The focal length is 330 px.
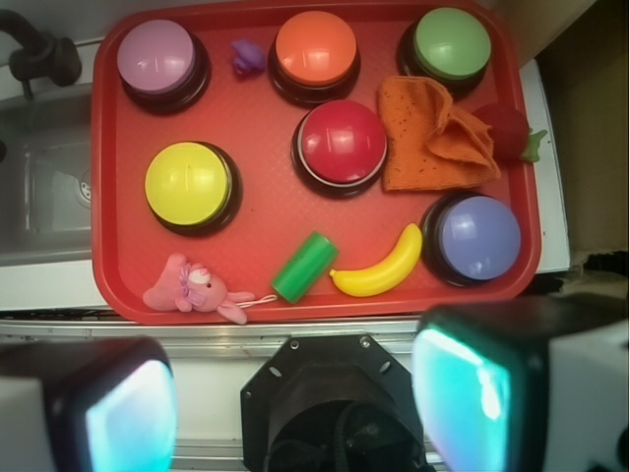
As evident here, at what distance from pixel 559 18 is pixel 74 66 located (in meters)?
0.447

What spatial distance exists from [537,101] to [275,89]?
10.59 inches

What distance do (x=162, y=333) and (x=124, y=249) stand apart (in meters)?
0.085

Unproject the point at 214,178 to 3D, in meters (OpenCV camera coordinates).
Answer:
(-0.070, -0.051, 0.265)

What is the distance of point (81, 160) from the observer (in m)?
0.299

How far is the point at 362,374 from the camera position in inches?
9.78

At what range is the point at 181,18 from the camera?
293 mm

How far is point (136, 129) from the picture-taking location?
298 millimetres

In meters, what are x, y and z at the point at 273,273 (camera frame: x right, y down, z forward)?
(-0.023, 0.030, 0.293)

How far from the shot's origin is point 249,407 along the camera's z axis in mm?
264

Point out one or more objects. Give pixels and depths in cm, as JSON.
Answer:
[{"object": "orange button", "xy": [316, 49], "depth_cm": 27.1}, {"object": "cylinder", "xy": [303, 266], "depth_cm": 27.1}, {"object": "red button", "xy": [343, 144], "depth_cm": 26.9}, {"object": "banana", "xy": [379, 266], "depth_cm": 28.3}, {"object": "pink button", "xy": [158, 58], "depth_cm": 27.0}, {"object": "lilac-blue button", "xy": [477, 236], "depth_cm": 26.9}]

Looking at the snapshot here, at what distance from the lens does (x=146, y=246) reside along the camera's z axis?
0.957 feet

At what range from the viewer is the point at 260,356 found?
0.921 feet

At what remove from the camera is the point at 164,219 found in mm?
268

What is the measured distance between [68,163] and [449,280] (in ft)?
1.226
